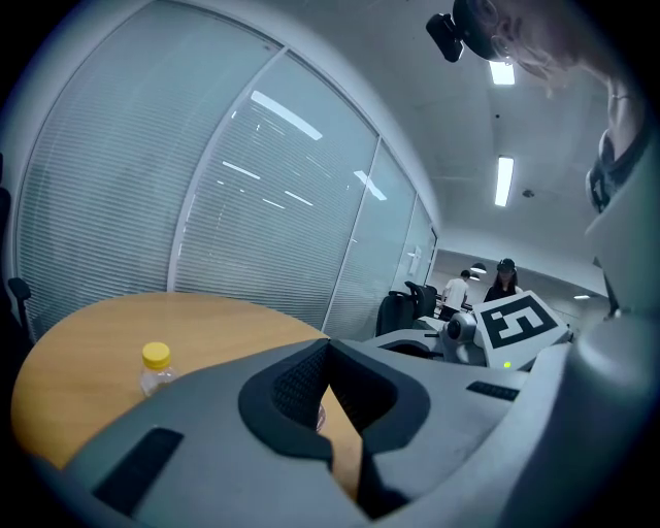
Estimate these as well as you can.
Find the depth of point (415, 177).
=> 188.7 centimeters
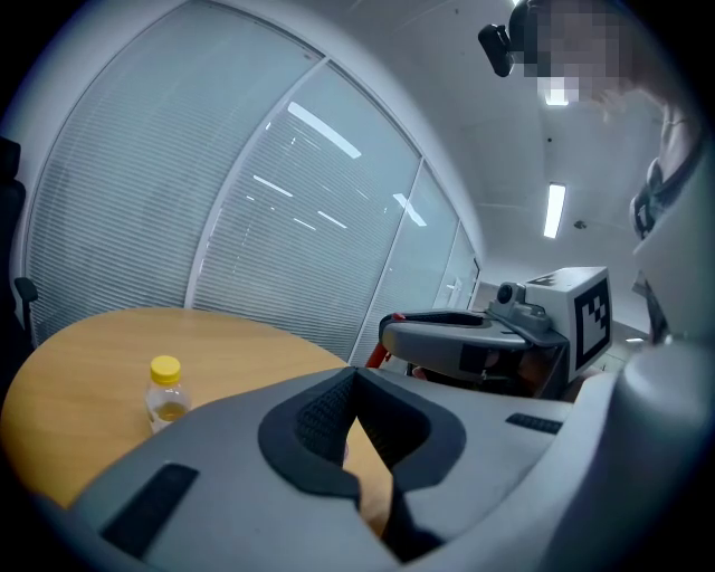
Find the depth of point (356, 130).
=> 86.1 centimeters
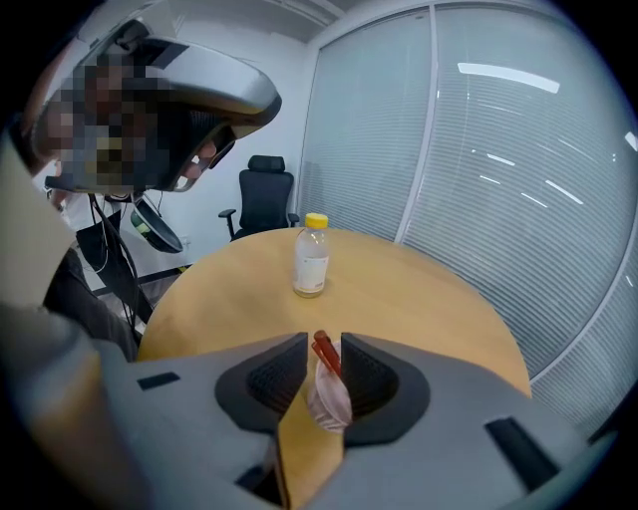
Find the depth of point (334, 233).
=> 74.6 centimeters
